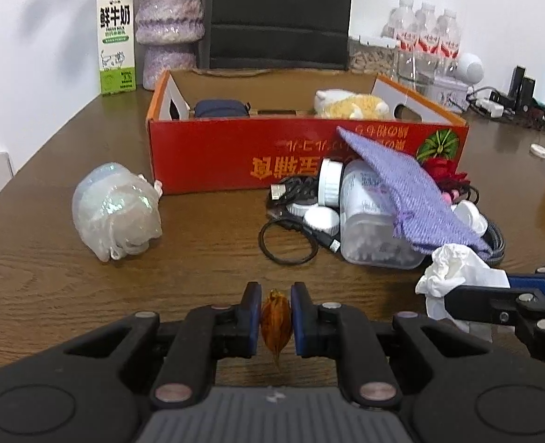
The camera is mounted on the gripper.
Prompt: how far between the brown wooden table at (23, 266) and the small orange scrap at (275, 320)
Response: Around 21.4 cm, point to point.

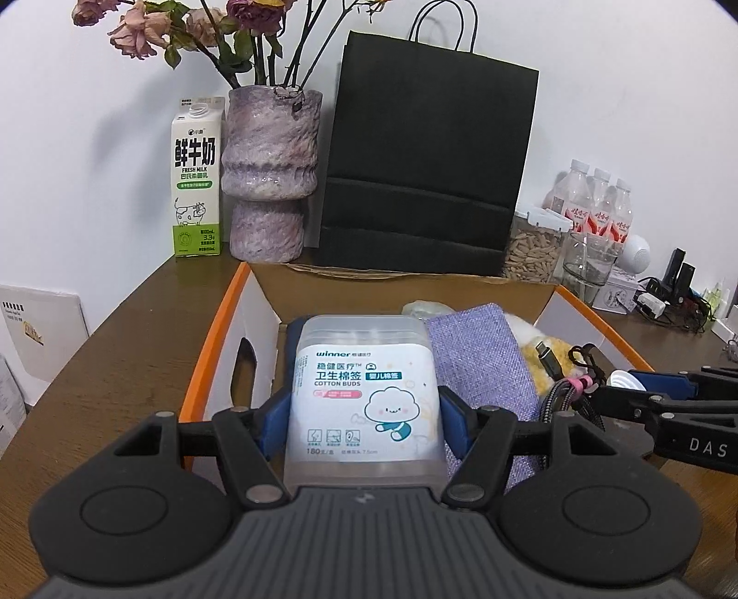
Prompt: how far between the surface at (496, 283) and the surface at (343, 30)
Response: Around 43.1 cm, point to point.

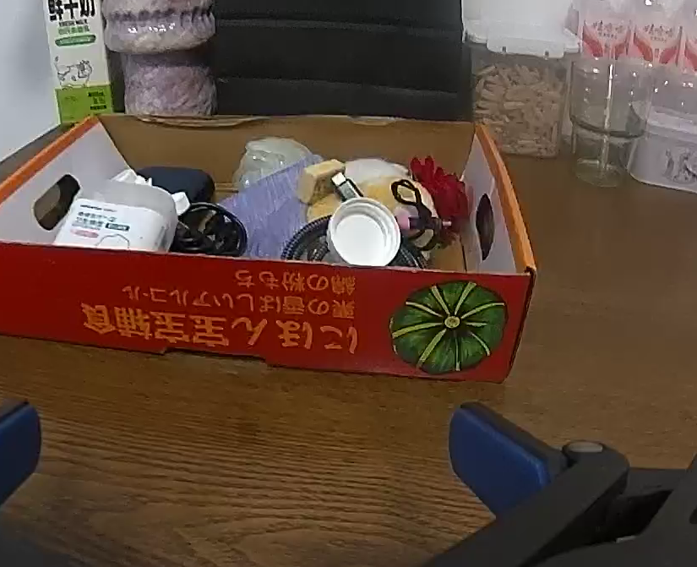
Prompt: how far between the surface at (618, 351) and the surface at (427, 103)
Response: Around 34.1 cm, point to point.

